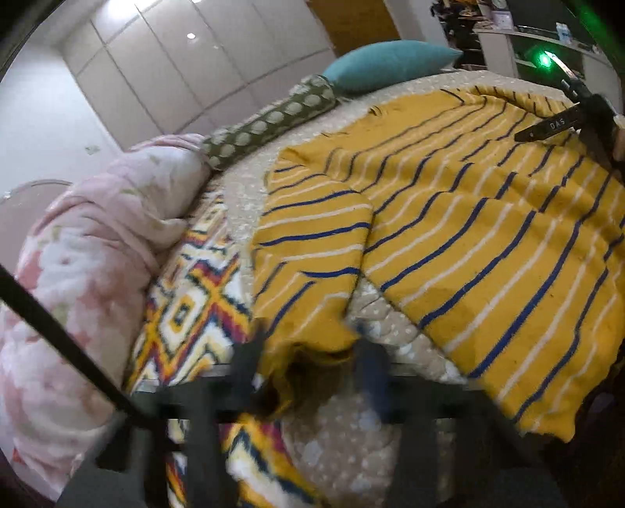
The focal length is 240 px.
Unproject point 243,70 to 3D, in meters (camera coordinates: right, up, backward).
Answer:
(-0.575, 1.643, -1.515)

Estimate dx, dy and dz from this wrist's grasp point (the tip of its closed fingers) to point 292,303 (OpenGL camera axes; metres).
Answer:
(-0.012, 0.006, -0.032)

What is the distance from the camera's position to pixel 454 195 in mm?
171

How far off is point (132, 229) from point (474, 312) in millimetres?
452

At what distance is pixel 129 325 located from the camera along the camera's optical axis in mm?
276

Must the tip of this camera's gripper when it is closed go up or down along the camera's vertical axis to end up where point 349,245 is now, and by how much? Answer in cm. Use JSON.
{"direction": "up", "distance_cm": 4.8}

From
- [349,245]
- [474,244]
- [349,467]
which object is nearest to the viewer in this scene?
[349,467]

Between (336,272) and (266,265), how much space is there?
0.064 meters

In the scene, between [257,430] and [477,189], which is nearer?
[257,430]

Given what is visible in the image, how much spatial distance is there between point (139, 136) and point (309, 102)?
2.001 m

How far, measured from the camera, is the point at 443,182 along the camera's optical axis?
0.616ft

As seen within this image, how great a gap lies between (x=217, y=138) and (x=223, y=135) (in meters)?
0.019

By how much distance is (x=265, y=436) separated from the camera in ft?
0.391

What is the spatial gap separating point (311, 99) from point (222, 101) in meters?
1.674

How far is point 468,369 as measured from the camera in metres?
0.096

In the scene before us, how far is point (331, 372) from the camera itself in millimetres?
131

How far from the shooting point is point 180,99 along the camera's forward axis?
4.913ft

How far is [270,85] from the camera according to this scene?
167.7cm

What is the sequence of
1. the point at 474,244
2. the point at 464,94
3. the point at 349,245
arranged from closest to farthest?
the point at 474,244 < the point at 349,245 < the point at 464,94

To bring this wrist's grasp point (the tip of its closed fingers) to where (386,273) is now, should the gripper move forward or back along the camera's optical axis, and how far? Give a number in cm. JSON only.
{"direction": "forward", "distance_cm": 3.1}

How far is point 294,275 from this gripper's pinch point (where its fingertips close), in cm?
6.2

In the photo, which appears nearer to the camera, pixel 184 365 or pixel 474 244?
pixel 474 244

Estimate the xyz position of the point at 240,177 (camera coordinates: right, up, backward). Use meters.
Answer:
(-0.158, 0.192, -0.504)

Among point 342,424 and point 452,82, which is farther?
point 452,82

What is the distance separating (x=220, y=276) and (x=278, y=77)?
7.017 ft

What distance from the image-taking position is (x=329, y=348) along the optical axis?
115 mm

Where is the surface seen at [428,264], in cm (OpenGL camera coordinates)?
(8.0, -0.2, -15.0)
